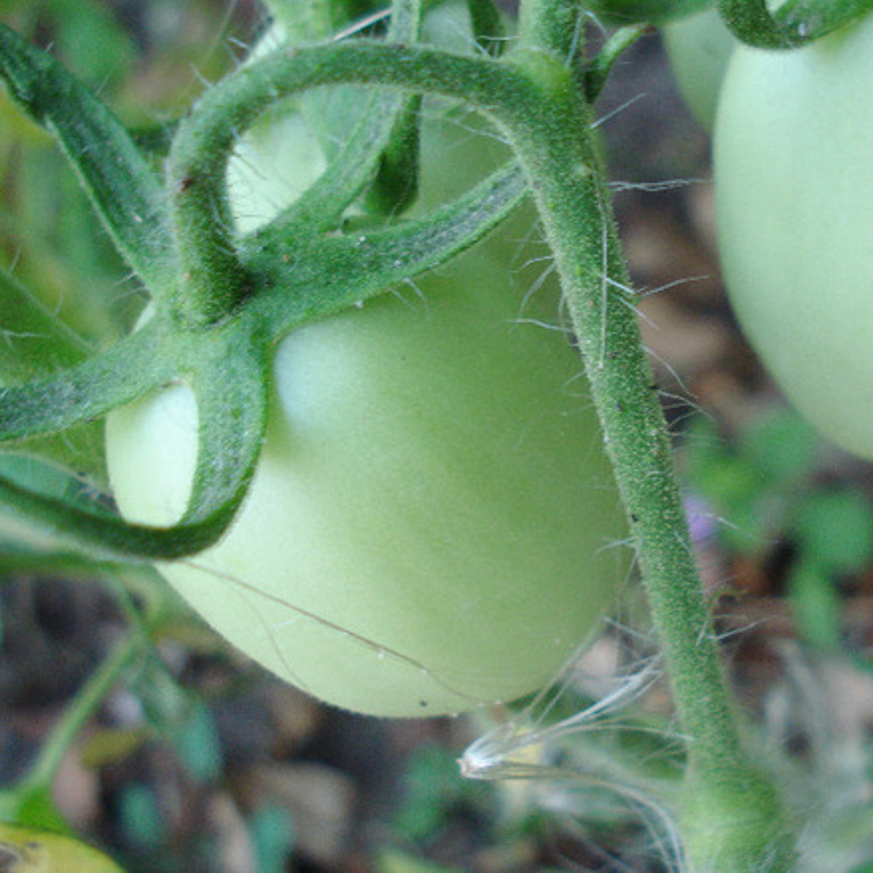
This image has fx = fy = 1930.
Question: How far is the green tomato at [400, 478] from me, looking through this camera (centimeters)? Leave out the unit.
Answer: 15.7

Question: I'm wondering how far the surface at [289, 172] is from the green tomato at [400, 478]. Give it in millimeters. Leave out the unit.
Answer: 38

